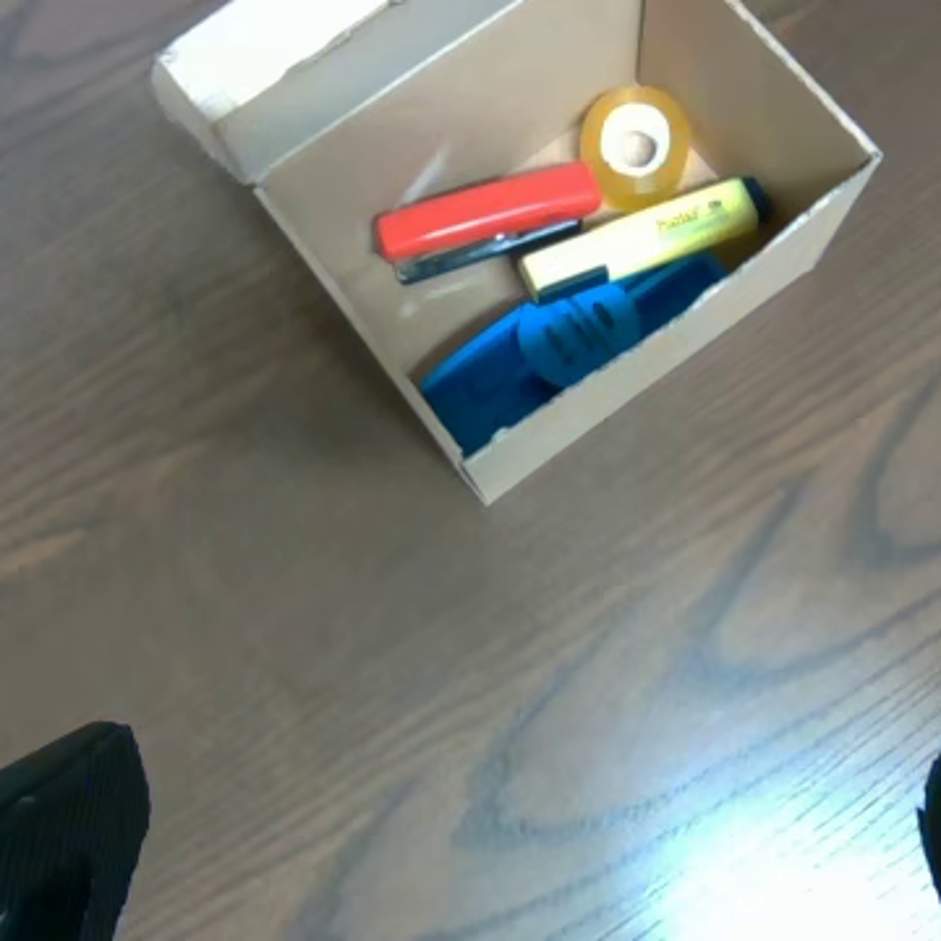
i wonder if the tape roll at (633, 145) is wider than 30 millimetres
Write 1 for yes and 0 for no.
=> 1
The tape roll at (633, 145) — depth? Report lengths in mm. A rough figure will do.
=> About 401 millimetres.
